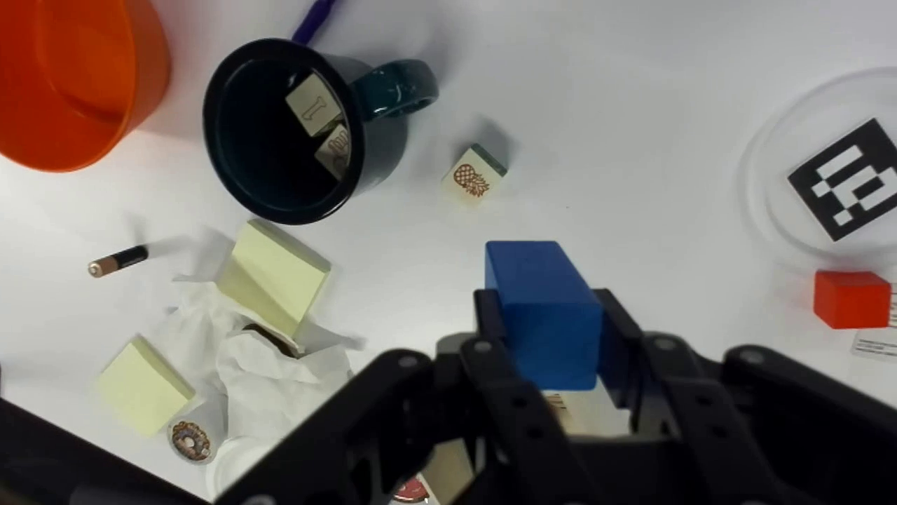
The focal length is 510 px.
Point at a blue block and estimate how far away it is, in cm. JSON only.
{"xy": [546, 312], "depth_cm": 14.8}
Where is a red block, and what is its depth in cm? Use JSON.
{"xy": [851, 301], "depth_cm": 31.3}
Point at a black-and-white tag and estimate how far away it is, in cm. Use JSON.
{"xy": [851, 178], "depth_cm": 31.8}
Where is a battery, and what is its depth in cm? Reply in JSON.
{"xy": [118, 260], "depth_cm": 42.7}
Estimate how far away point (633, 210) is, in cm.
35.6
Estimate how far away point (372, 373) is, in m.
0.114
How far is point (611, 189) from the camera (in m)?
0.355
